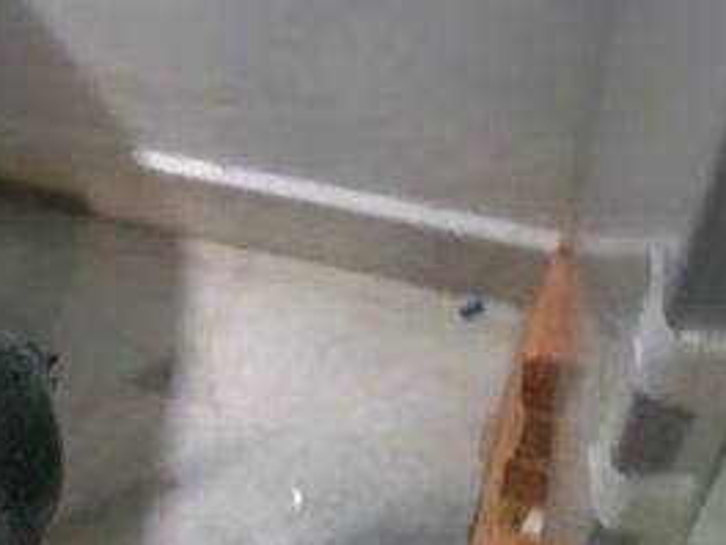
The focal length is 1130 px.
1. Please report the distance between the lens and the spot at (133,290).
It's about 99.2 cm away.
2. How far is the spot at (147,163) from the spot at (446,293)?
roughly 28.7 cm
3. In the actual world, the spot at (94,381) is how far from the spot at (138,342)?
Roughly 5.1 cm.
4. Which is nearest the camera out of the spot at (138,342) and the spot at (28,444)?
the spot at (28,444)
